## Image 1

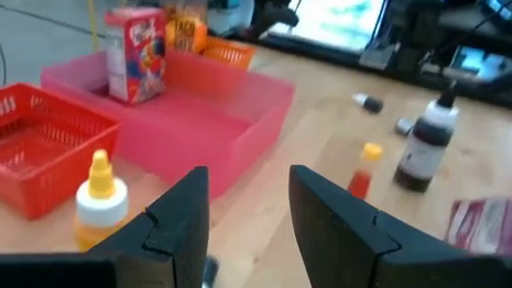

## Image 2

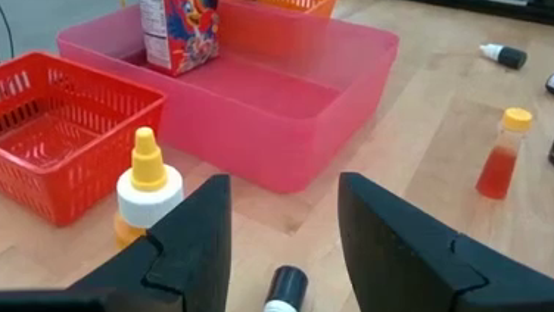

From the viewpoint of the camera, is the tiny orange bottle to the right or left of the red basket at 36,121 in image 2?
Right
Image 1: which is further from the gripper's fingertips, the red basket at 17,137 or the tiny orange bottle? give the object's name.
The red basket
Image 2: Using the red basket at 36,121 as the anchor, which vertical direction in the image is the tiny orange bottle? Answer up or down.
Down
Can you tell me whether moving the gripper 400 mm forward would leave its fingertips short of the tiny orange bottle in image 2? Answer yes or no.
No
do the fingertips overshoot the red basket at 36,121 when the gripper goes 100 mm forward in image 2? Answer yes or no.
No
